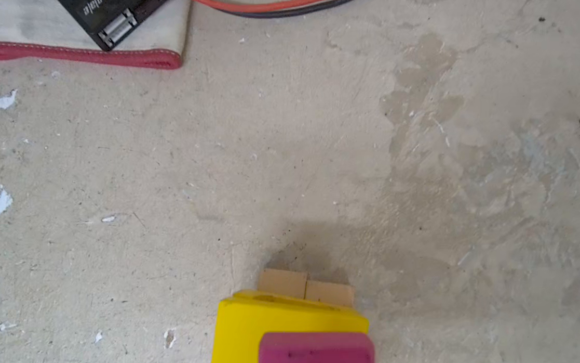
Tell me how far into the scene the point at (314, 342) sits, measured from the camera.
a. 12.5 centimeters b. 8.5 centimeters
b. 8.5 centimeters
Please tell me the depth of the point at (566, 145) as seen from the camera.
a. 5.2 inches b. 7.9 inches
b. 7.9 inches
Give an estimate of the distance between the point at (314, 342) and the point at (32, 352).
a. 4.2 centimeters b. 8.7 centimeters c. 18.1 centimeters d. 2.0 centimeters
c. 18.1 centimeters
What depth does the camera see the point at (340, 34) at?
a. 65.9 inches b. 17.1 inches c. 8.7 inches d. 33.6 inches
c. 8.7 inches
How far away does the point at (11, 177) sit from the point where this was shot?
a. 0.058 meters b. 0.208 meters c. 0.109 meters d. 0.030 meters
b. 0.208 meters
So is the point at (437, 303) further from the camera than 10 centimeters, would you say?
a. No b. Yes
b. Yes
